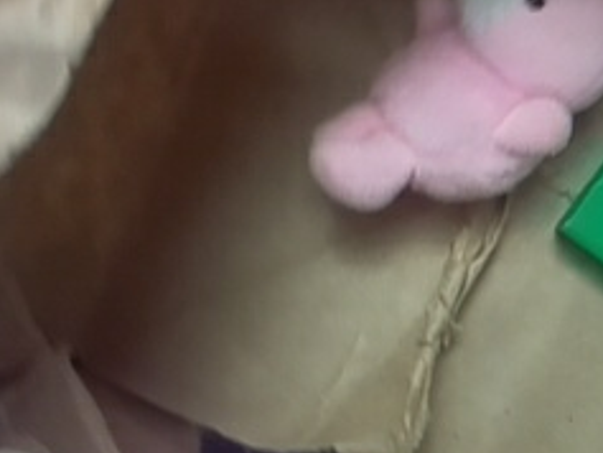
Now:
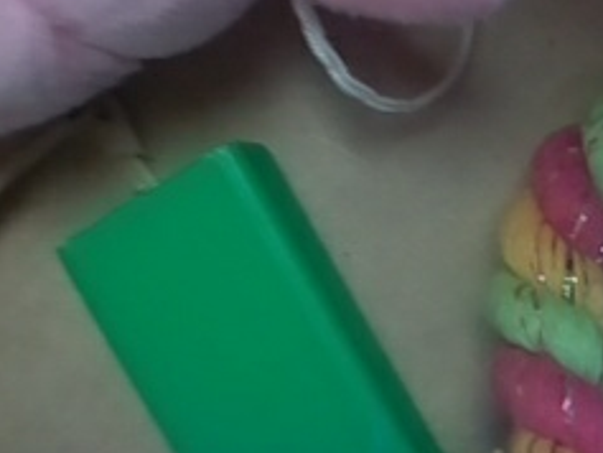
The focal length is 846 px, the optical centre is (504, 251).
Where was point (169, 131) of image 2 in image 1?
[562, 156]
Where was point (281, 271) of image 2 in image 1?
out of view
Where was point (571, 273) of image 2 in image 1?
out of view
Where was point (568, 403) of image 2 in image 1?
out of view
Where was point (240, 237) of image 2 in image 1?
out of view
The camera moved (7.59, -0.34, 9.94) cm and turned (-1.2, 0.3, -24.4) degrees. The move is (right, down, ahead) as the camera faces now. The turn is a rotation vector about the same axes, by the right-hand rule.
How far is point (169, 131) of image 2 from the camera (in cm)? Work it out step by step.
Match in image 1: (562, 156)
Lens distortion: small
With the camera's turn undone = (562, 156) rotated by (1.2, -0.3, 24.4) degrees = (596, 170)
Shift in x = 596 - 169 = 427 px
Pixels from centre = 596 - 504 = 92 px
Depth = (focal length × move right - pixels from centre × move ahead) / shift = (846 × 7.59 - 92 × 9.94) / 427 = (6421.14 - 914.48) / 427 = 5506.66 / 427 = 12.9 cm
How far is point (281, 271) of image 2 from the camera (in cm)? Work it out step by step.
Match in image 1: out of view, so can't triangulate
Depth by eye ≈ 11.1 cm
